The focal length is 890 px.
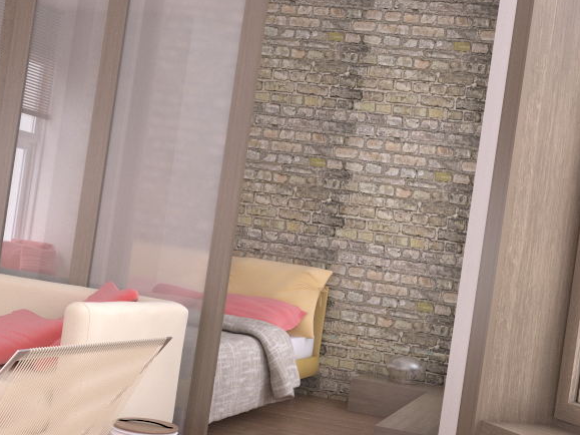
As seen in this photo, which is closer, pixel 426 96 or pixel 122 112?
pixel 122 112

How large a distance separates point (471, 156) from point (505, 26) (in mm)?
2942

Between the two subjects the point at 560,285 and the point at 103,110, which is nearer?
the point at 560,285

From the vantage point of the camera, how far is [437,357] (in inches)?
259

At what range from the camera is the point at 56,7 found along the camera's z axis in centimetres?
458

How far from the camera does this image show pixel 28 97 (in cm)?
459

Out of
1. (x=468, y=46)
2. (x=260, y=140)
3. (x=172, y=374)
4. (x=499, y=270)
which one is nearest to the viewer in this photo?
(x=499, y=270)

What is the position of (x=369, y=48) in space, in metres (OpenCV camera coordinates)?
(0.62, -1.31, 6.98)

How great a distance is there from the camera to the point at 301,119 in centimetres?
709

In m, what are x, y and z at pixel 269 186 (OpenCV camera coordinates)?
(-0.16, -0.24, 7.12)

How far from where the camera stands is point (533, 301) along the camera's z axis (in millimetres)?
3570

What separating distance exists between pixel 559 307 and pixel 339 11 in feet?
13.3

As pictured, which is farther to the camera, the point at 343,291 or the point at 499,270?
the point at 343,291

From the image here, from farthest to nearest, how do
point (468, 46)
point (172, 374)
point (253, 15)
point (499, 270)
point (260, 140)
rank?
point (260, 140) > point (468, 46) > point (253, 15) > point (172, 374) > point (499, 270)

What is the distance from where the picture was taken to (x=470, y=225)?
378 cm

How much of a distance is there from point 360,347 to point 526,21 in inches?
145

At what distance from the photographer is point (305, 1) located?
7.17m

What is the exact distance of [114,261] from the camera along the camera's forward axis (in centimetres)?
431

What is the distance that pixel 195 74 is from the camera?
4270mm

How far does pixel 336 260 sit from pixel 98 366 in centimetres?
489

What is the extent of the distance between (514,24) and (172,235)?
1810 millimetres

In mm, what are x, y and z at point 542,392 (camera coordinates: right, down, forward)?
(1047, 725, 3593)

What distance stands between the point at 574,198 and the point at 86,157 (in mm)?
2296
